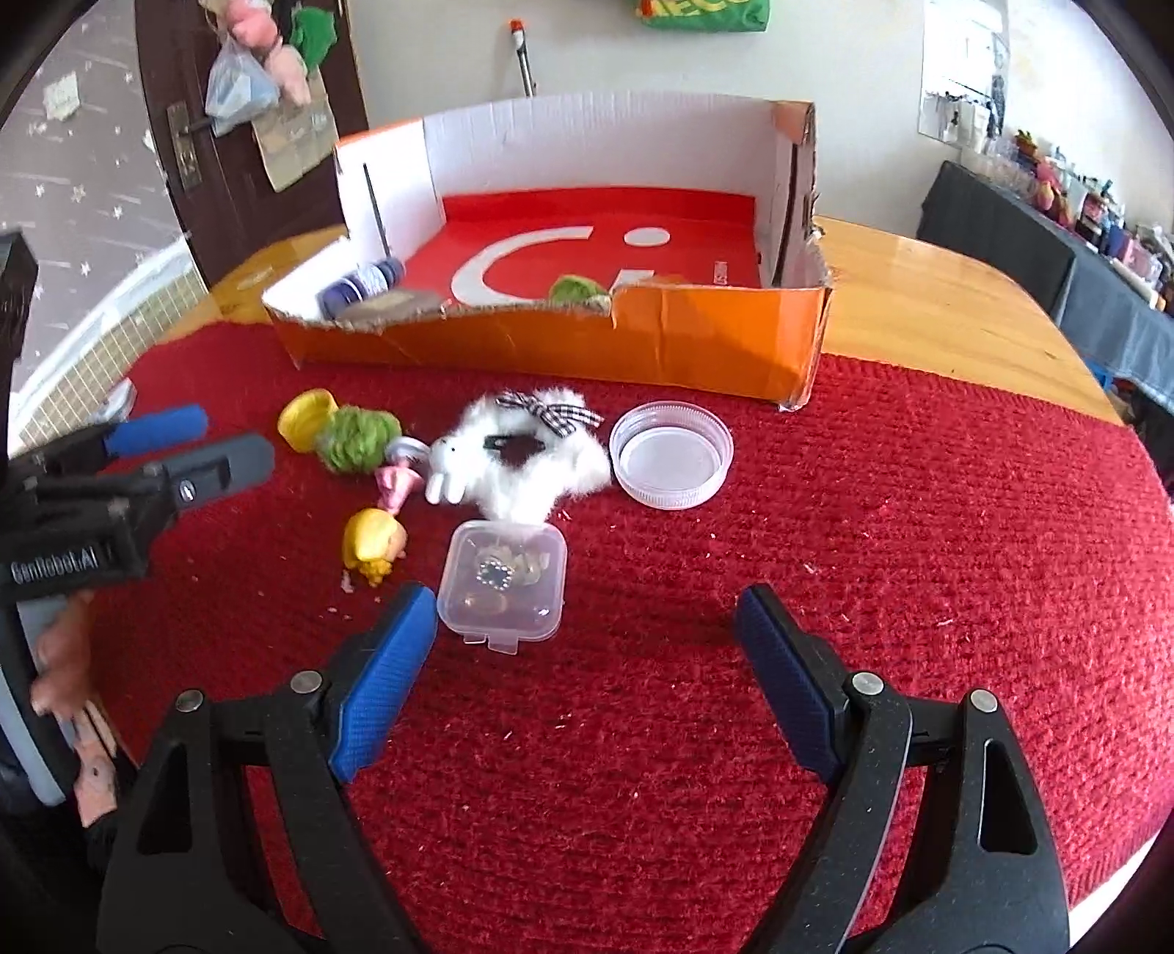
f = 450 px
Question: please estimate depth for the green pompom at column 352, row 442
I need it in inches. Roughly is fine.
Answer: The camera is 6 in from the green pompom at column 352, row 442.

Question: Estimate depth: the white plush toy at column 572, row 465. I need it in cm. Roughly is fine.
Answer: Close to 14 cm.

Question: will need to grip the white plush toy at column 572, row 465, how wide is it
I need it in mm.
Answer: Around 57 mm across.

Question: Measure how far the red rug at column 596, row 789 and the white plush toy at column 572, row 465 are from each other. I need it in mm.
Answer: Looks like 95 mm.

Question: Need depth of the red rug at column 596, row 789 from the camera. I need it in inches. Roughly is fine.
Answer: I'd estimate 3 in.

